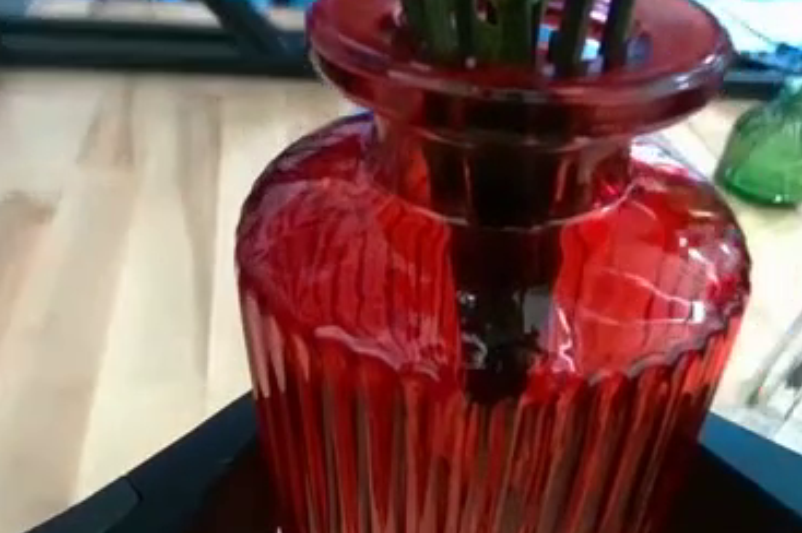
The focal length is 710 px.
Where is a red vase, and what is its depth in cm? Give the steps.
Pixel: (492, 265)
Opposite edges: (248, 336), (733, 336)
Span in pixels = 733 - 248 = 485 px
Physical span ≈ 4.8 cm
Depth = focal length * physical span / span in pixels = 710 * 4.8 / 485 = 7.0 cm
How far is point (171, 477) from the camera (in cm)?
7.3
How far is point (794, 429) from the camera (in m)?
0.280
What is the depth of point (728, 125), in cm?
61.6
